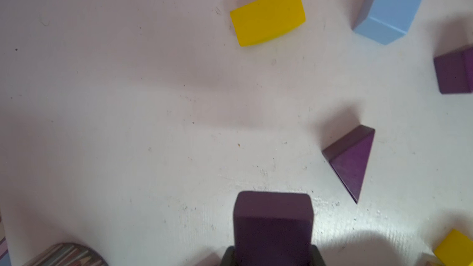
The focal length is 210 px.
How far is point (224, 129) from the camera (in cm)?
18.9
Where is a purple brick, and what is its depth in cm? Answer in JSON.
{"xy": [347, 153], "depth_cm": 15.9}
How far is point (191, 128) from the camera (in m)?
0.190
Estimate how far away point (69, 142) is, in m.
0.197
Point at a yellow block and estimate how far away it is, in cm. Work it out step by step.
Position in the image: (270, 17)
Edge pixels: (235, 31), (301, 4)
Span in pixels = sqrt((301 - 235)^2 + (31 - 4)^2) = 71 px
Actual span ≈ 5.3 cm
Depth = focal length * actual span / span in pixels = 210 * 5.3 / 71 = 15.7 cm
